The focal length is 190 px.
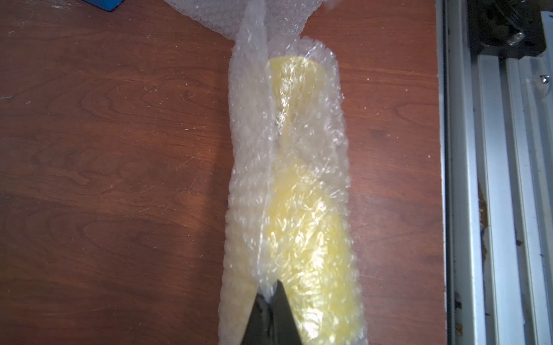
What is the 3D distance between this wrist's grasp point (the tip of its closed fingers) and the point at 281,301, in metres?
0.018

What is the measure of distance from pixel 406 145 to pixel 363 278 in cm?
13.0

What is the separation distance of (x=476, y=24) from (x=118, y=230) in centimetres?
44.4

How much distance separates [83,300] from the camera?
0.566 ft

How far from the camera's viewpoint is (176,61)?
0.230m

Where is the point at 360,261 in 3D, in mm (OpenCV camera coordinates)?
(78, 72, 173)

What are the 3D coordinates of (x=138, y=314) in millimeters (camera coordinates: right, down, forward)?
(-118, 114, 168)

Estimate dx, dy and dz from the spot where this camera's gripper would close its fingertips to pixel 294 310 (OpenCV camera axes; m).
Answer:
(0.012, 0.021, 0.015)

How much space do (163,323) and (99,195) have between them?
0.432 feet

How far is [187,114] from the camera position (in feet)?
0.696

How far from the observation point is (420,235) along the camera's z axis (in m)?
0.177

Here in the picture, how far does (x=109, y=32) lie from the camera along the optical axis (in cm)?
24.5

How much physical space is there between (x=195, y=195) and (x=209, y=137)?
0.059m

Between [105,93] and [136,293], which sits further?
[105,93]

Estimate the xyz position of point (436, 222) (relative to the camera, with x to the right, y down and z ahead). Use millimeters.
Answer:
(151, 40, 179)

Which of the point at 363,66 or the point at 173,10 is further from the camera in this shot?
the point at 173,10

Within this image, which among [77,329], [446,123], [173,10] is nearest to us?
[77,329]

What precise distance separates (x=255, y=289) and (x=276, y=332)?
3.8cm

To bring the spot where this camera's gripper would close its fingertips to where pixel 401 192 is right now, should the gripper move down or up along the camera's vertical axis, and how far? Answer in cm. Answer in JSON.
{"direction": "up", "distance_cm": 3.6}

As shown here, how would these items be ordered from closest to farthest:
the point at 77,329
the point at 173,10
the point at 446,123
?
the point at 77,329
the point at 446,123
the point at 173,10

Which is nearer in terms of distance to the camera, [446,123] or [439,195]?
[439,195]

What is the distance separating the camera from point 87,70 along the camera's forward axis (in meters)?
0.232

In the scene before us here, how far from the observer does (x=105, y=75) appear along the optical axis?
230mm

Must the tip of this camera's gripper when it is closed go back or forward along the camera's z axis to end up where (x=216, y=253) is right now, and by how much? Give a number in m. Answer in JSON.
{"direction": "forward", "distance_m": 0.082}

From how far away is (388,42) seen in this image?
22.7 cm

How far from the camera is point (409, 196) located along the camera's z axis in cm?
18.5

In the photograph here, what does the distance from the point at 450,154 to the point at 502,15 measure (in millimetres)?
157
